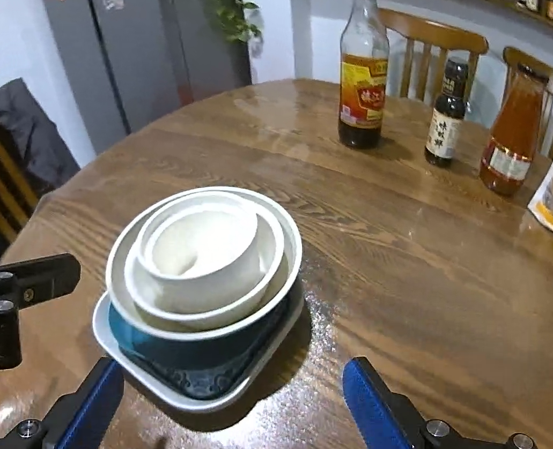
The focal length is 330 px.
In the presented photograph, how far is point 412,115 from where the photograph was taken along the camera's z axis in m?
0.565

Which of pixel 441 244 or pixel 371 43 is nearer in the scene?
pixel 441 244

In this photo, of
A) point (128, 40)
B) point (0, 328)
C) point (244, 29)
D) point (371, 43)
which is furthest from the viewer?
point (244, 29)

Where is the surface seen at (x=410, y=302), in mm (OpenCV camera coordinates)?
(123, 66, 277)

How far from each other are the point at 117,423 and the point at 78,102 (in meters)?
1.894

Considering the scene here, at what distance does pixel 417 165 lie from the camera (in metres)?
0.440

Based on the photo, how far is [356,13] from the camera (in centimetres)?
34.6

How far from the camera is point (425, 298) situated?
279 millimetres

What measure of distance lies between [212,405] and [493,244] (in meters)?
0.345

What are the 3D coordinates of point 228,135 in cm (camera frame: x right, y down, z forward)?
(-7.2, -14.2, 50.4)

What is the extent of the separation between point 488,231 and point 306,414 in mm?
305

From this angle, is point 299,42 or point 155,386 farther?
point 299,42

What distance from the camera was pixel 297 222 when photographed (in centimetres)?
35.3

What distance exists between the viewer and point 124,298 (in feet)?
0.668

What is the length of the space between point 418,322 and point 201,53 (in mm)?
1318

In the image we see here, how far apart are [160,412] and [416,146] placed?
48.8 centimetres

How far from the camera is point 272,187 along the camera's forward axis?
0.398m

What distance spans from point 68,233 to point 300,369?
1.051 ft

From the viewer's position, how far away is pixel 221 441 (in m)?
0.191

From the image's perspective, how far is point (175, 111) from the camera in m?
0.594

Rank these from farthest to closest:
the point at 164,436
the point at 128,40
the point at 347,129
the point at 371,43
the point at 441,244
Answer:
the point at 128,40 > the point at 347,129 > the point at 371,43 > the point at 441,244 > the point at 164,436

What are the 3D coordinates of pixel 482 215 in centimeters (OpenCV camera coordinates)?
(26.4, -2.1, 36.5)

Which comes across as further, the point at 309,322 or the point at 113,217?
the point at 113,217
